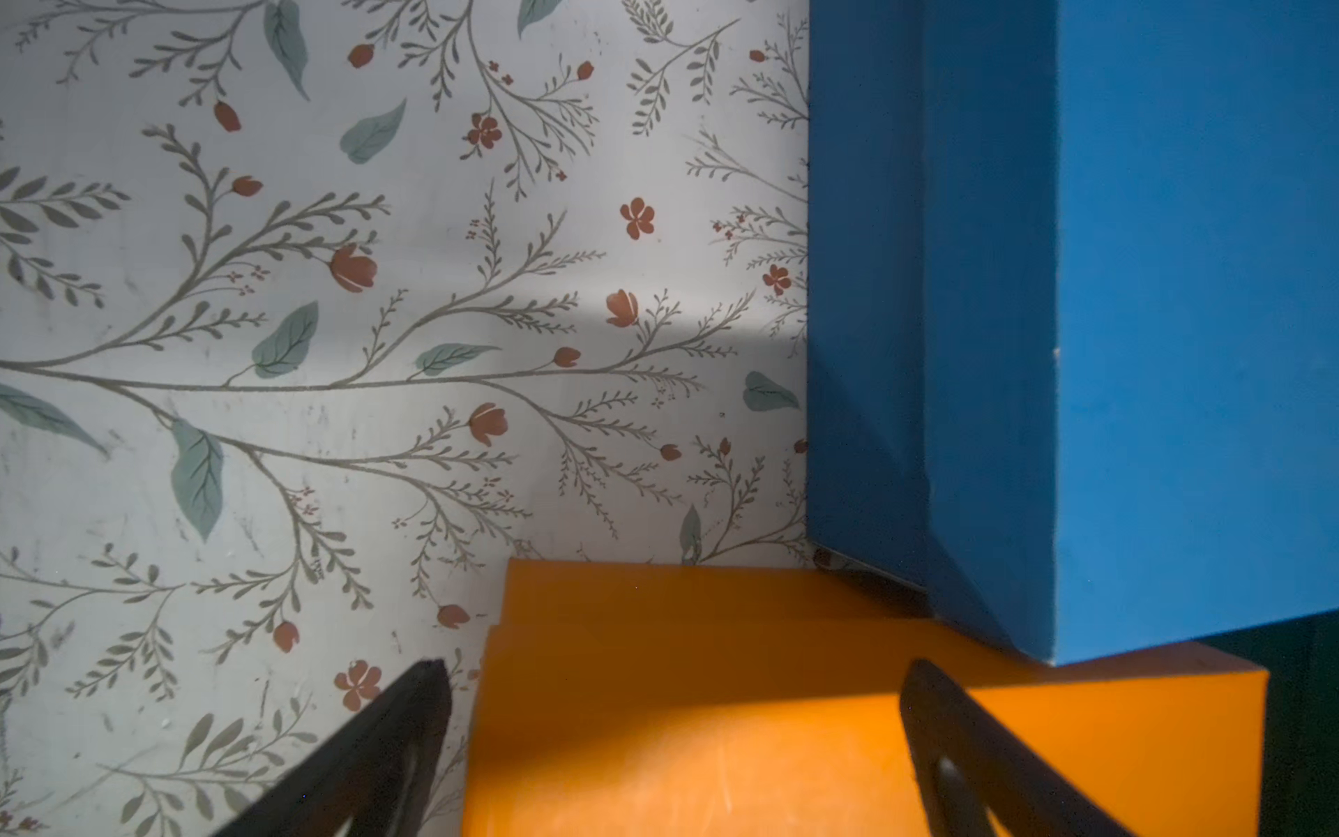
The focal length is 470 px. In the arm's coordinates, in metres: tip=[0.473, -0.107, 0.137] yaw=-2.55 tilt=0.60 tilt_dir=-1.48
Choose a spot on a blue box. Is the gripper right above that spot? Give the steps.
Blue box: at (1158, 291)
Spot straight below the gripper: (586, 554)
Offset right in the image ≈ 0.150 m
Offset up in the image ≈ 0.087 m
Image right, in the arm's axes = (cos(yaw), sin(yaw)) = (cos(-2.55), sin(-2.55)) = (-0.830, -0.558)
Image up, in the arm's axes = (-sin(yaw), cos(yaw)) = (0.558, -0.830)
Move = offset right × image right + offset up × image up = 0.150 × (-0.830, -0.558) + 0.087 × (0.558, -0.830) = (-0.076, -0.156) m
New position = tip + move = (0.473, -0.107) + (-0.076, -0.156) = (0.397, -0.263) m
Distance to move = √((-0.076)² + (-0.156)²) = 0.174 m
Lined up (within 0.02 m)? 0.174 ≥ 0.02, so no
